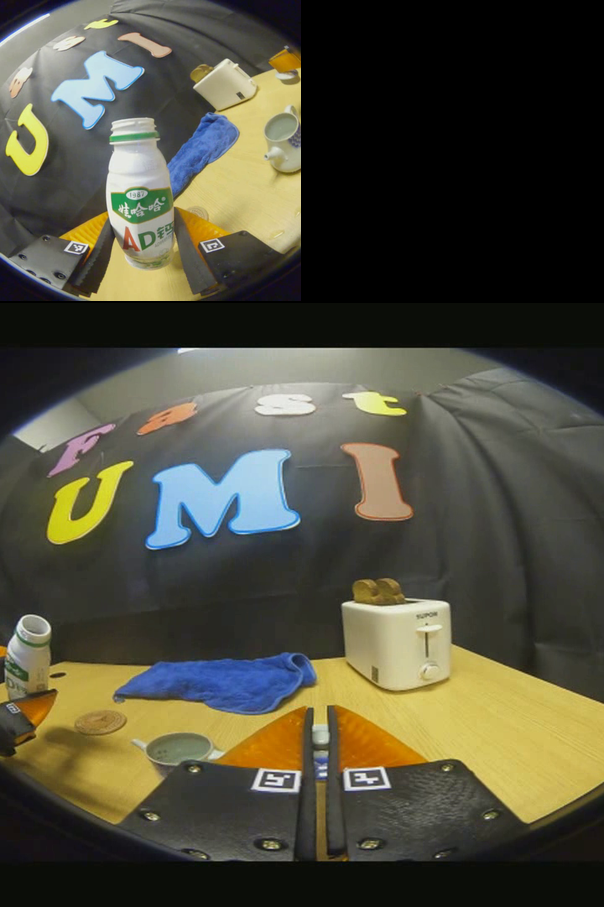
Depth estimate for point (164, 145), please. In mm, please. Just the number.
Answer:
498
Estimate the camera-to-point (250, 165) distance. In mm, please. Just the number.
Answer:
212
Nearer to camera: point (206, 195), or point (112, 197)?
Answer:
point (112, 197)
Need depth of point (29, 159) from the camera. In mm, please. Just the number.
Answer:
394
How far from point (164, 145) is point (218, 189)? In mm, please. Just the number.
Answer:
293
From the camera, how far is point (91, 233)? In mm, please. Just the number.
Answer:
81
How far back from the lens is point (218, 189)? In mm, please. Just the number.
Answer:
243
